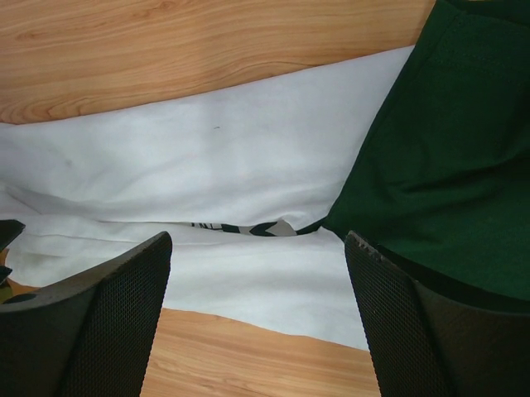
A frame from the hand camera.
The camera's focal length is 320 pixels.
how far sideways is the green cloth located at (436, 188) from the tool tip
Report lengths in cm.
11cm right
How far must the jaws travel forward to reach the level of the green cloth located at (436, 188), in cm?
6cm
